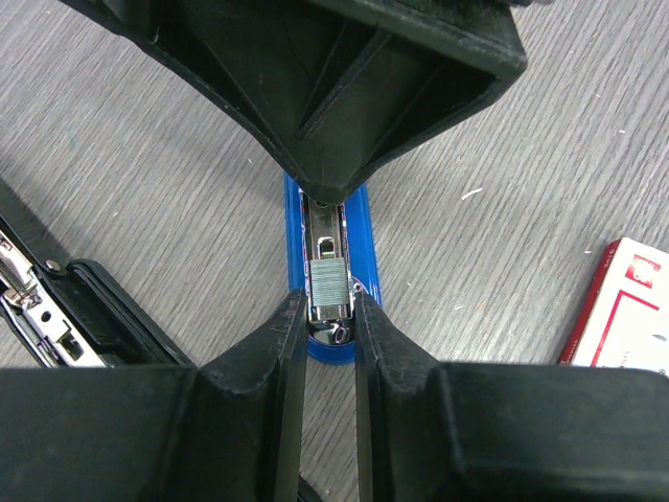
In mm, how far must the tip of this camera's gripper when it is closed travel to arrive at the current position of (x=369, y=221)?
40

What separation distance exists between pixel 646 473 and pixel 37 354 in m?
0.17

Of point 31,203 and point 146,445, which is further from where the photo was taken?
point 31,203

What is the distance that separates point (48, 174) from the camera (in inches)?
7.62

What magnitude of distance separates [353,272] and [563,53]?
5.48 inches

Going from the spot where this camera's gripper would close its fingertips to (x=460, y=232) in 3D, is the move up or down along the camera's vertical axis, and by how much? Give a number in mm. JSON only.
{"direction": "up", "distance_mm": 25}

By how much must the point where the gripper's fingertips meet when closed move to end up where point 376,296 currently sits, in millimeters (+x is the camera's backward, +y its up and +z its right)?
(-10, 0, 19)

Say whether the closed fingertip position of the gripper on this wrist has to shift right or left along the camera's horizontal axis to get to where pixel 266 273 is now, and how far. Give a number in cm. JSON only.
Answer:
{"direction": "left", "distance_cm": 2.7}

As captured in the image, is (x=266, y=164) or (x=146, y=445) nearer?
(x=146, y=445)

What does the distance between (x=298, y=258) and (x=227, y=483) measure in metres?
0.12

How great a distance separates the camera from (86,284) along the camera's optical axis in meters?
0.17

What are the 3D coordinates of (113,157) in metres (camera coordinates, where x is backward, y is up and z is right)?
(-0.193, 0.045, -0.105)

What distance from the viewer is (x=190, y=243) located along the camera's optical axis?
180 millimetres

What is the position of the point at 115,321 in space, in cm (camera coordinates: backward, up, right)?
(-16.4, -2.8, -8.8)

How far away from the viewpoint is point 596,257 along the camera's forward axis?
0.16 metres

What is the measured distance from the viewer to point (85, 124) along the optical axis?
0.20 m

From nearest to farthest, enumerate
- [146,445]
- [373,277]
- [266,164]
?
[146,445], [373,277], [266,164]

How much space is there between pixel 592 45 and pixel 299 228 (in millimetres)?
156

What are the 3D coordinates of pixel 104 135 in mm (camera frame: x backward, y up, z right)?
(-196, 56, -111)

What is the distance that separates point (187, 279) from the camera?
0.18m

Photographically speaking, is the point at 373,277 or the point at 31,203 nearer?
the point at 373,277

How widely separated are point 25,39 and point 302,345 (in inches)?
8.99

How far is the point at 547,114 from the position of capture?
0.585 feet

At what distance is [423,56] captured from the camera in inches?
3.22

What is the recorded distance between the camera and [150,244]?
0.18 m

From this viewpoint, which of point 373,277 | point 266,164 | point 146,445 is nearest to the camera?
point 146,445
